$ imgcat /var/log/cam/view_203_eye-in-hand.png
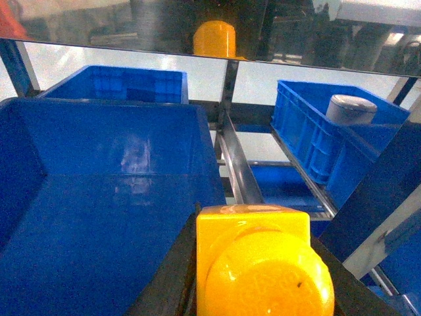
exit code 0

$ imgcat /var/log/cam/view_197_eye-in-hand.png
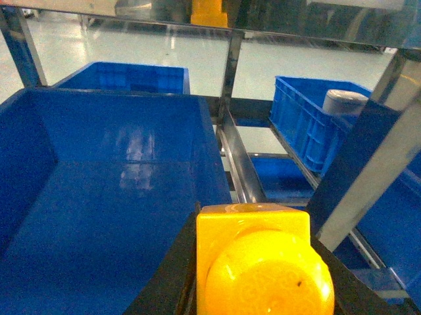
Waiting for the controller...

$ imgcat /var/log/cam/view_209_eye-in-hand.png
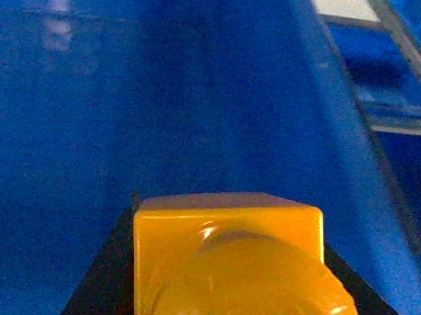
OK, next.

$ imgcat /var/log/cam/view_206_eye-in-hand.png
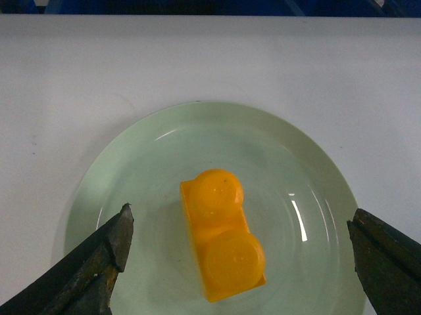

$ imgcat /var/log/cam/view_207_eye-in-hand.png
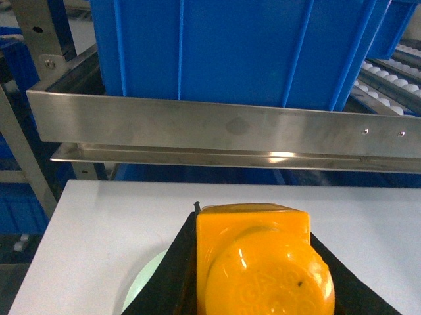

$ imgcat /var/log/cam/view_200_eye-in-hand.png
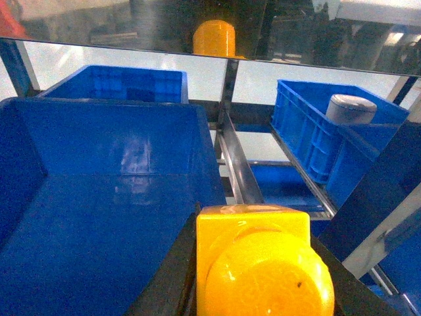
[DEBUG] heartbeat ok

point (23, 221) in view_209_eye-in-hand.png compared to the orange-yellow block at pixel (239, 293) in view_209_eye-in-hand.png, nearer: The orange-yellow block at pixel (239, 293) in view_209_eye-in-hand.png.
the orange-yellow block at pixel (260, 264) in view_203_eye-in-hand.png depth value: 6.1 centimetres.
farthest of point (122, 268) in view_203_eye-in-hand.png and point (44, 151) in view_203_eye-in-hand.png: Point (44, 151) in view_203_eye-in-hand.png.
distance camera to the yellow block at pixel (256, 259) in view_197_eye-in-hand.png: 6.1 centimetres.
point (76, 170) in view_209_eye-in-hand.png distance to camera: 39.1 centimetres.
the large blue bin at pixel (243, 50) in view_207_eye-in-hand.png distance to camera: 30.0 centimetres.
